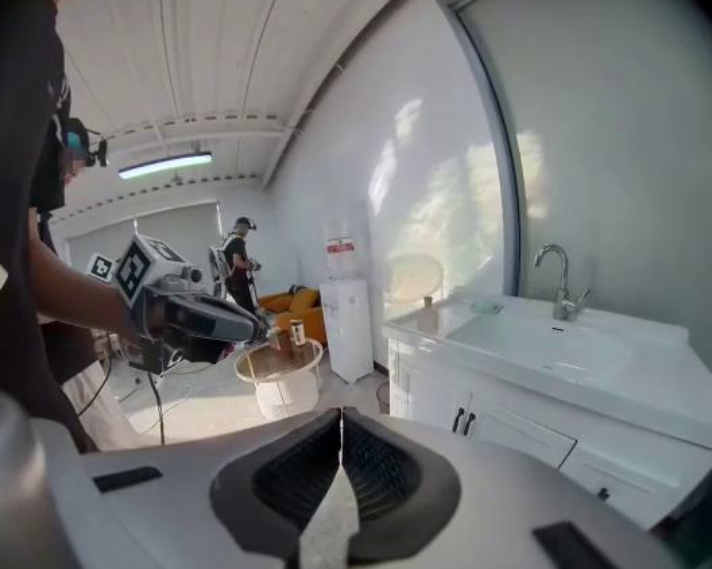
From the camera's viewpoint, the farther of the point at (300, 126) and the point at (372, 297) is the point at (300, 126).
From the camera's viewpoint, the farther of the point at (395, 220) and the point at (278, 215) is the point at (278, 215).
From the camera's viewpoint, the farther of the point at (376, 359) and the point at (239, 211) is the point at (239, 211).
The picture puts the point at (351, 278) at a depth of 1.59 metres.
